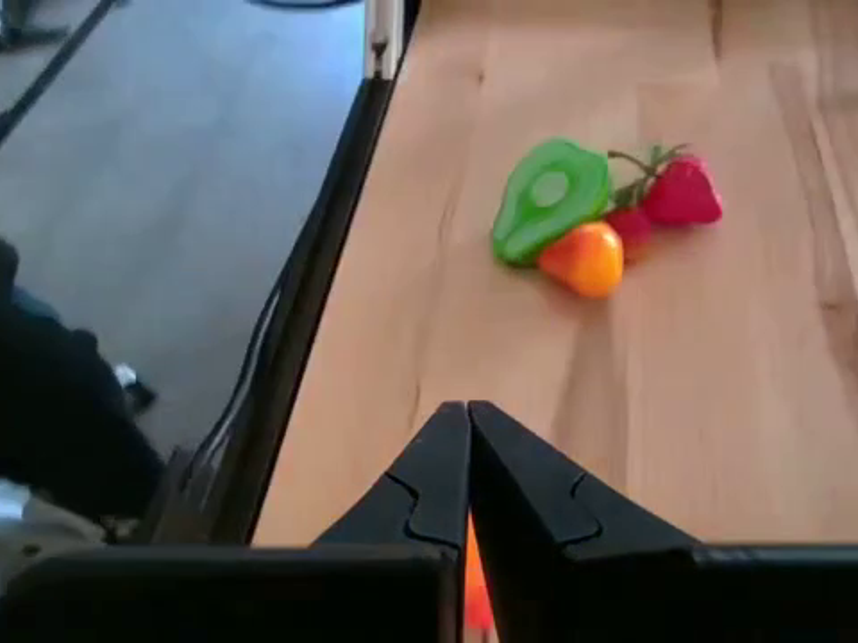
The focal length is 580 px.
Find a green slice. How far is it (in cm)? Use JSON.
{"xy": [556, 195], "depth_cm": 25.6}
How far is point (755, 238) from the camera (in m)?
0.26
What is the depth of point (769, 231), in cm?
26.5
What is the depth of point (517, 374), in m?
0.24
